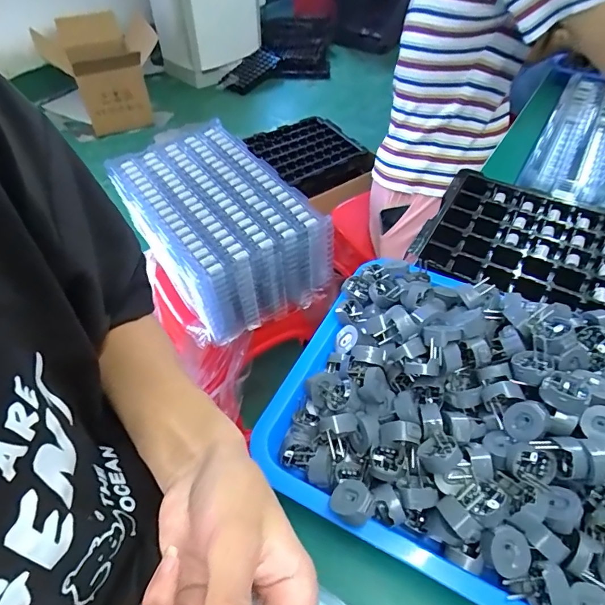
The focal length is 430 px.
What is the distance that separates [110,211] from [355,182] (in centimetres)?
83.0

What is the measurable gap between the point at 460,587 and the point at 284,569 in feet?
0.45

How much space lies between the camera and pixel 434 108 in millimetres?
694

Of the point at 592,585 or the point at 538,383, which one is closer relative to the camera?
the point at 592,585

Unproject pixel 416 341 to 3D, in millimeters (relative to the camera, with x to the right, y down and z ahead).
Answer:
(91, 31, 344)

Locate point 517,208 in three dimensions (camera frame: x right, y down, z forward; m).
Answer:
(0.259, -0.113, 0.519)

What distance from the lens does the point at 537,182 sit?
1.776ft

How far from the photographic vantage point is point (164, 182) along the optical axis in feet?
2.47

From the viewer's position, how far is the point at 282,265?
26.93 inches

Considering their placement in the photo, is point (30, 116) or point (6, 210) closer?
point (6, 210)

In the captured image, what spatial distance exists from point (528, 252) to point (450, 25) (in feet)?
1.25

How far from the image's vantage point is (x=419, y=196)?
77.4 centimetres

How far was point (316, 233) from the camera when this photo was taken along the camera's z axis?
0.69 metres

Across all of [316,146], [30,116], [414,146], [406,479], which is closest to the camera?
[30,116]

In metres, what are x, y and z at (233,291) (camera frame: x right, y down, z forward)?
(-0.106, -0.017, 0.663)

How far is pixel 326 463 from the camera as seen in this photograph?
31.7 centimetres

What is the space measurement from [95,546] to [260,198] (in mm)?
569

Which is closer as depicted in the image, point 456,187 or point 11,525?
point 11,525

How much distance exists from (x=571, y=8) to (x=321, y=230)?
1.328ft

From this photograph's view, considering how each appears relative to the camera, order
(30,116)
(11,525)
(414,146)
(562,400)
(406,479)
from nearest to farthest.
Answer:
(11,525) → (30,116) → (562,400) → (406,479) → (414,146)

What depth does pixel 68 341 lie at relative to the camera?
0.865 ft

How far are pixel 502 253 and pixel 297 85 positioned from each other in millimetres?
2284

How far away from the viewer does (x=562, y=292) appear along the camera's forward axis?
429 mm
